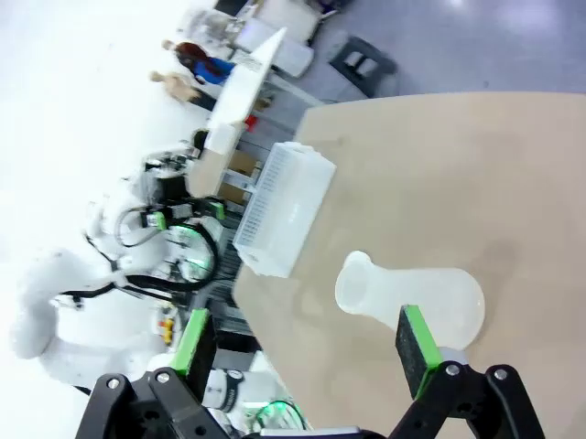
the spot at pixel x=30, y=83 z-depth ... 131.4 in
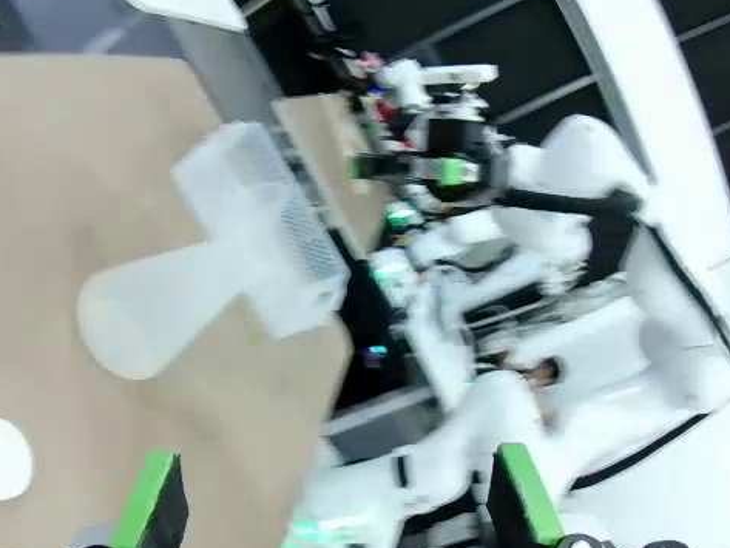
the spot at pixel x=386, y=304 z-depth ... 79.1 in
